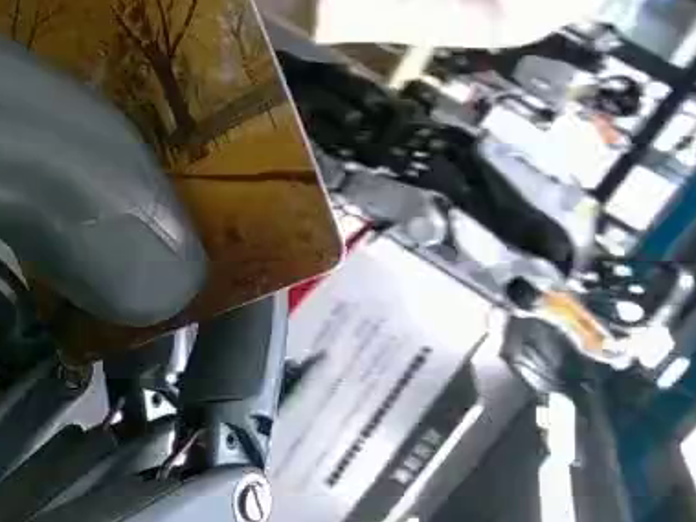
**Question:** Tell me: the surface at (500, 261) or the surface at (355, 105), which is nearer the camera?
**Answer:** The surface at (500, 261)

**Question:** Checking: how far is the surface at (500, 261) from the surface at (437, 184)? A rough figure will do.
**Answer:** 27 cm

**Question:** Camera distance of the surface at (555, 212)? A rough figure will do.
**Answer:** 211 cm

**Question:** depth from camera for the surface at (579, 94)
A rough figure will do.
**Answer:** 440 cm

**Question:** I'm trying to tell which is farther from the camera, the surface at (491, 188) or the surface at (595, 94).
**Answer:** The surface at (595, 94)

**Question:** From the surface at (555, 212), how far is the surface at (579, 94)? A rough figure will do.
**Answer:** 249 cm

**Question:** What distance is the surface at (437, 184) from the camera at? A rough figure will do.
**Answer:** 211 cm

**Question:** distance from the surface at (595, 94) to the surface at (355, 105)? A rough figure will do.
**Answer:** 249 cm

